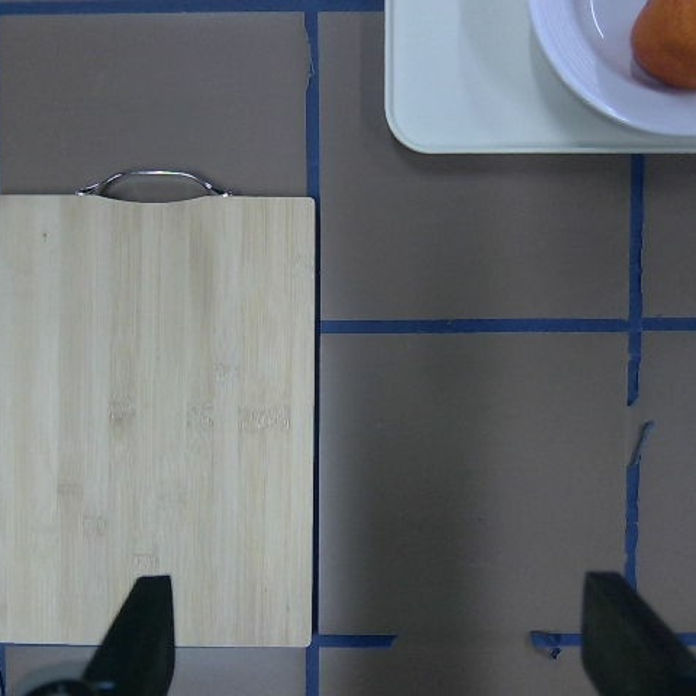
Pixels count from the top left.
The orange near <688, 42> sits on which side of the fingers, left or right?
Right.
Up or down in my own frame, to aim at the orange near <688, 42>?
Up.
Ignoring left-right and up-down, how far ahead of the fingers along the approach axis is the orange near <688, 42>? Roughly is fine.
12 inches.
